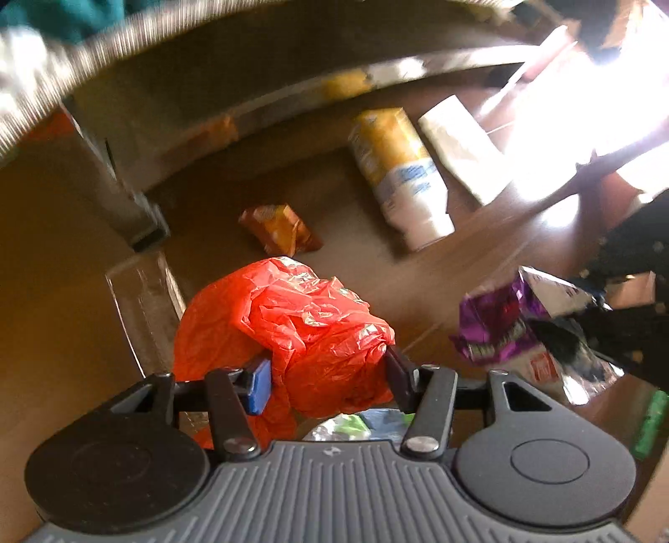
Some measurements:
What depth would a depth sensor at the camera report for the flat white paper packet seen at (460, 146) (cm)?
30.9 cm
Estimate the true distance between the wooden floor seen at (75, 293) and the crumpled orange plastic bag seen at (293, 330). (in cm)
21.7 cm
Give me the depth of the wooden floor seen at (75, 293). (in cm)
19.9 cm
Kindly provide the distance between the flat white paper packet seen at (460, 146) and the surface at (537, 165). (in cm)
15.8 cm
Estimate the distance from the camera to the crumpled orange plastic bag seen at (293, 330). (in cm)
11.9 cm
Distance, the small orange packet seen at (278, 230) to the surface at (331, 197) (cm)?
5.9 cm
